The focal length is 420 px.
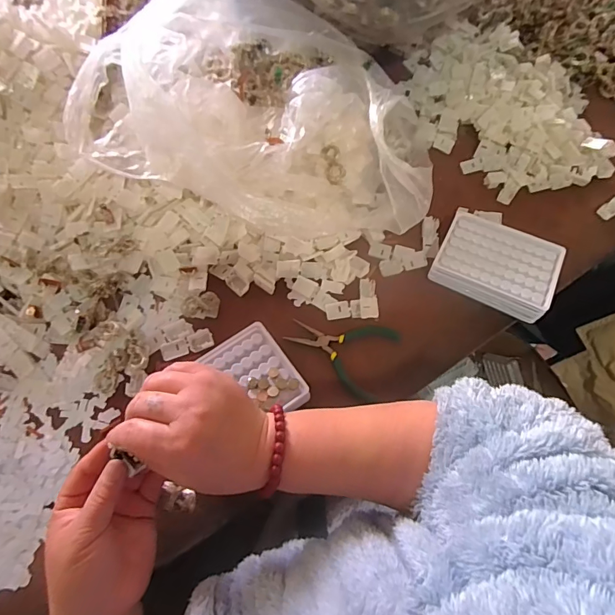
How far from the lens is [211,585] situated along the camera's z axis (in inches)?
12.76

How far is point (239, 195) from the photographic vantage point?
0.45m

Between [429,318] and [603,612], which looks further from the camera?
[429,318]

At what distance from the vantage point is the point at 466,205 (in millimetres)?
582

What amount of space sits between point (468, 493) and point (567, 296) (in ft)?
2.26

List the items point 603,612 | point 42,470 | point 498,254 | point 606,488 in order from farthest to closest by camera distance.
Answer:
1. point 498,254
2. point 42,470
3. point 606,488
4. point 603,612

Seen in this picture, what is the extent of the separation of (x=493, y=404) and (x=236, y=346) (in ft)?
0.84

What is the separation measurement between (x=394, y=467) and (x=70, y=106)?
0.51 m

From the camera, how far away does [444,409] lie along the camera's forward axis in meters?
0.33

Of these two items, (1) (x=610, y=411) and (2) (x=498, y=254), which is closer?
(2) (x=498, y=254)

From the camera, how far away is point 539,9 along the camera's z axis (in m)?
0.66

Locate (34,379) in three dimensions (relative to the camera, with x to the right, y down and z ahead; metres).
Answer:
(-0.292, 0.077, 0.455)

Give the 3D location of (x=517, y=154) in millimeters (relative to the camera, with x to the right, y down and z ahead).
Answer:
(298, -217, 602)

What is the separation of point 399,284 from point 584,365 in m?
0.49

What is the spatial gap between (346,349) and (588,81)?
61.0 centimetres

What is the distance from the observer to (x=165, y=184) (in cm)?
50.2

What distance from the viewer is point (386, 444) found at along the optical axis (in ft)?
1.06

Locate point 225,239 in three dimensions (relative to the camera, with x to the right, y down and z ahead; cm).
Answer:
(-10.0, -8.3, 51.4)

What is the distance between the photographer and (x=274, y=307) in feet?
1.66

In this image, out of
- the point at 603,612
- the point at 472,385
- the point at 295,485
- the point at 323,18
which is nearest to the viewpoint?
the point at 603,612

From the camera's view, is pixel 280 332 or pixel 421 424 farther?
pixel 280 332

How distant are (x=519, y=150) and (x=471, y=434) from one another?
468 mm

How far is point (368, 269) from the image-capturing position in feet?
1.69
